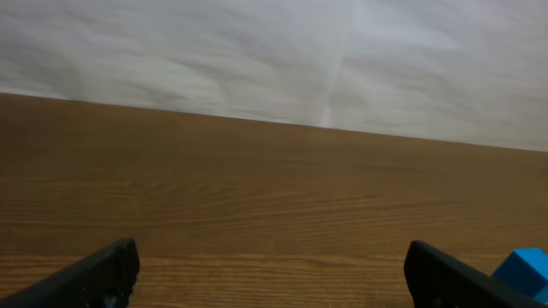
Looking through the camera, the blue cube @ (x=522, y=269) is about 21.2 cm away.
Looking through the camera, the point at (x=339, y=72) is about 61.6 cm away.
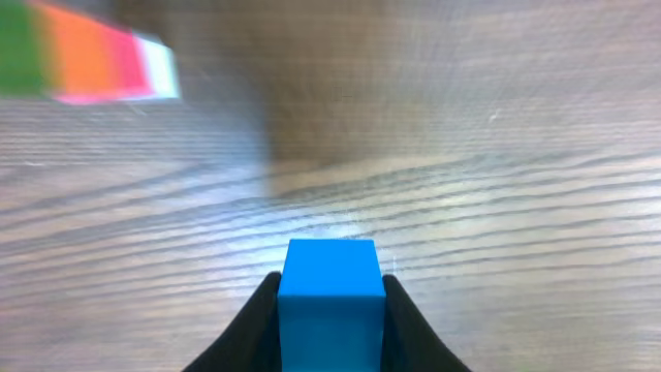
Looking through the camera, the point at (x=191, y=301) is about 18.5 cm away.
Looking through the camera, the blue cube @ (x=331, y=266) is about 9.3 cm away.
